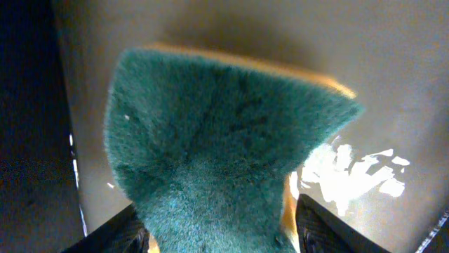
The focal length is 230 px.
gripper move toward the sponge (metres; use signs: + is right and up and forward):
(0.000, 0.045, -0.009)
